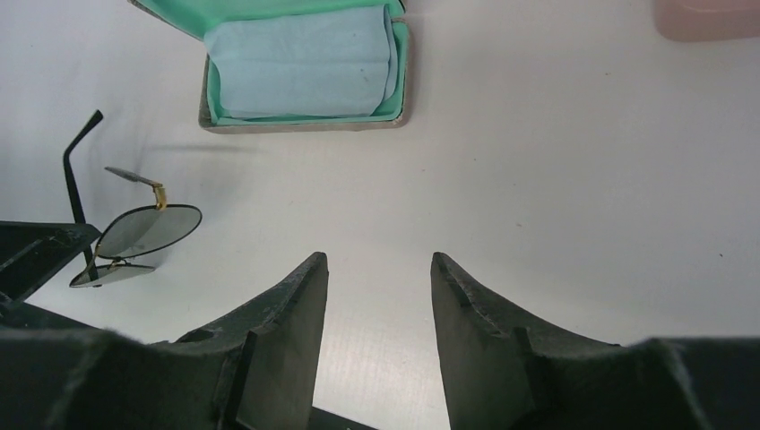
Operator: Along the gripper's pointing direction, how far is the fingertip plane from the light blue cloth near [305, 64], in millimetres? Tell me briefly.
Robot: 169 millimeters more.
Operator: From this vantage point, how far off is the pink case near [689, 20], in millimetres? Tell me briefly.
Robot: Its depth is about 183 millimeters.
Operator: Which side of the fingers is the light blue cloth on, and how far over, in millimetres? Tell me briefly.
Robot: Estimate: 51 millimeters left.
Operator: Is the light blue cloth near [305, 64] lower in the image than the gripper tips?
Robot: No.
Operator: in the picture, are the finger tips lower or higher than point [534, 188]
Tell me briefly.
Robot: The finger tips are lower in the picture.
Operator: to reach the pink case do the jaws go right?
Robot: Yes
